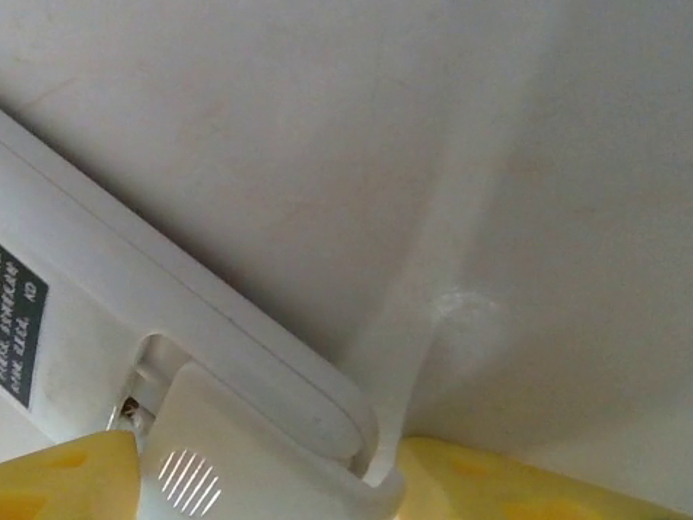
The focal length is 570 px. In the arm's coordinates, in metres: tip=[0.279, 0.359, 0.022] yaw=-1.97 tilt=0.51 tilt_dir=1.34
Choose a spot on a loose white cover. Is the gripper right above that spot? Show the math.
Loose white cover: at (235, 503)
Going straight down, the gripper lands at: (270, 459)
Error right in the image: about 0.001 m
Error up in the image: about 0.004 m
Image right, in the arm's axes = (cos(yaw), sin(yaw)) = (cos(-1.97), sin(-1.97)) = (-0.389, -0.921)
Image up, in the arm's axes = (-sin(yaw), cos(yaw)) = (0.921, -0.389)
Move = error right * image right + error up * image up = 0.001 * (-0.389, -0.921) + 0.004 * (0.921, -0.389) = (0.003, -0.002) m
Target = tip + move = (0.279, 0.359) + (0.003, -0.002) = (0.282, 0.357) m
Distance to move = sqrt(0.003^2 + (-0.002)^2) = 0.004 m
Lined up (within 0.02 m)? 0.004 < 0.02, so yes
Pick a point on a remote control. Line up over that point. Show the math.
Remote control: at (83, 296)
Going straight down, the gripper lands at: (270, 459)
Error right in the image: about -0.024 m
Error up in the image: about 0.031 m
Image right, in the arm's axes = (cos(yaw), sin(yaw)) = (cos(-1.97), sin(-1.97)) = (-0.389, -0.921)
Image up, in the arm's axes = (-sin(yaw), cos(yaw)) = (0.921, -0.389)
Move = error right * image right + error up * image up = -0.024 * (-0.389, -0.921) + 0.031 * (0.921, -0.389) = (0.038, 0.010) m
Target = tip + move = (0.279, 0.359) + (0.038, 0.010) = (0.317, 0.369) m
Distance to move = sqrt(0.038^2 + 0.010^2) = 0.039 m
Lined up already (within 0.02 m)? 0.039 >= 0.02, so no
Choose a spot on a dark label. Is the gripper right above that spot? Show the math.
Dark label: at (3, 306)
Going straight down, the gripper lands at: (270, 459)
Error right in the image: about -0.042 m
Error up in the image: about 0.022 m
Image right, in the arm's axes = (cos(yaw), sin(yaw)) = (cos(-1.97), sin(-1.97)) = (-0.389, -0.921)
Image up, in the arm's axes = (-sin(yaw), cos(yaw)) = (0.921, -0.389)
Move = error right * image right + error up * image up = -0.042 * (-0.389, -0.921) + 0.022 * (0.921, -0.389) = (0.037, 0.030) m
Target = tip + move = (0.279, 0.359) + (0.037, 0.030) = (0.316, 0.389) m
Distance to move = sqrt(0.037^2 + 0.030^2) = 0.048 m
Lined up (within 0.02 m)? 0.048 >= 0.02, so no
